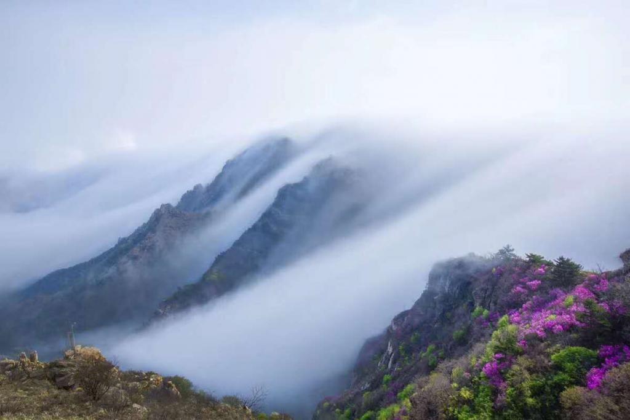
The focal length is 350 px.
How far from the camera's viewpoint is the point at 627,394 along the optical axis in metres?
10.6

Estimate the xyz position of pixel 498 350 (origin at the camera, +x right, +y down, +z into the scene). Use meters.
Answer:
(9.56, 7.36, 18.28)

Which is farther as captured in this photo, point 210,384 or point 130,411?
point 210,384

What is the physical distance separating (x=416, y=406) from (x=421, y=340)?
60.0 ft

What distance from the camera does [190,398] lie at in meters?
21.3

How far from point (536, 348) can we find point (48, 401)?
23.0 meters

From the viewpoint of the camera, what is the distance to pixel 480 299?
1198 inches

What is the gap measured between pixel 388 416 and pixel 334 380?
126 feet

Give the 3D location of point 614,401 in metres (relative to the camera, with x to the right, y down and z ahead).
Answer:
(9.28, 5.92, 10.83)

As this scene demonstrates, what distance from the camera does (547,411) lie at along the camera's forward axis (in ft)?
43.7

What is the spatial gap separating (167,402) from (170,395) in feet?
3.24

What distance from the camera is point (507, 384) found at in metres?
15.4

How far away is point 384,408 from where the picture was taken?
1049 inches

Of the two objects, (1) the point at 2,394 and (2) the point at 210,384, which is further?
(2) the point at 210,384

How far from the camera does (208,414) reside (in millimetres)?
18531

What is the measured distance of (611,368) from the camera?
13.0 m

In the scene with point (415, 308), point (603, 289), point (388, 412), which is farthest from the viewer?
point (415, 308)

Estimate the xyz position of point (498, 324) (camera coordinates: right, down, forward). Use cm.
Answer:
(1226, 767, 2345)

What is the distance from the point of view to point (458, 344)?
2712 cm

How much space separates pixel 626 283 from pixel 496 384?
834 centimetres

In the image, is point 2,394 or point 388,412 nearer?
point 2,394

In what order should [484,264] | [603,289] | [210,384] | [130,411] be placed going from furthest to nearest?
[210,384] → [484,264] → [603,289] → [130,411]

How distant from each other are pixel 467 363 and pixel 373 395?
1431 centimetres
